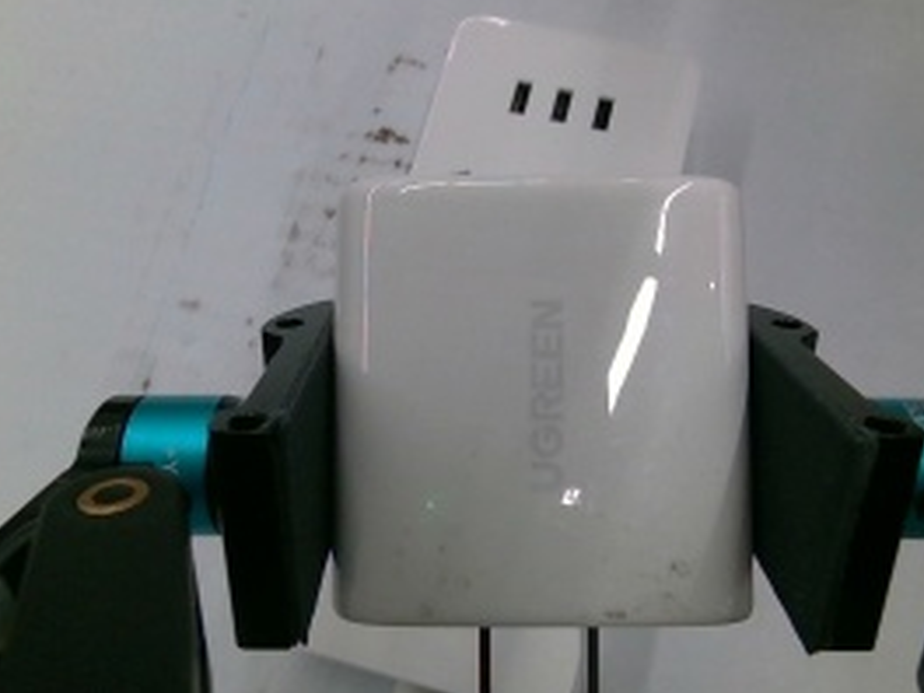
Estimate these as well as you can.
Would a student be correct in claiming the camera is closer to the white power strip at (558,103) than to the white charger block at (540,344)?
no
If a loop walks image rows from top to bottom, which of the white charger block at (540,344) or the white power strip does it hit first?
the white power strip
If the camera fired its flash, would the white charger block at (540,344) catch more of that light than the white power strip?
yes
